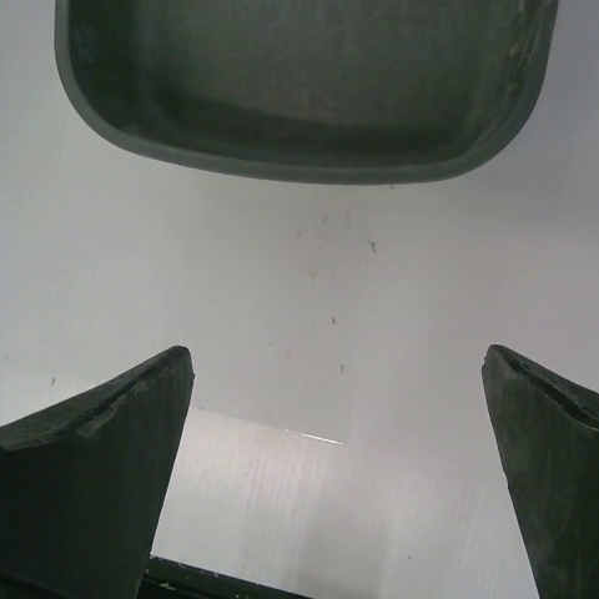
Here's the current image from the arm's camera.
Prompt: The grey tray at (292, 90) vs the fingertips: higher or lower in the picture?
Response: higher

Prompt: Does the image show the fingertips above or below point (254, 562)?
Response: above

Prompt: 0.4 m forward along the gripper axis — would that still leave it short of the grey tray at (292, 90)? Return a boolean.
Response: false

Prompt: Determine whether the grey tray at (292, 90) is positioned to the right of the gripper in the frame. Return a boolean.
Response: false

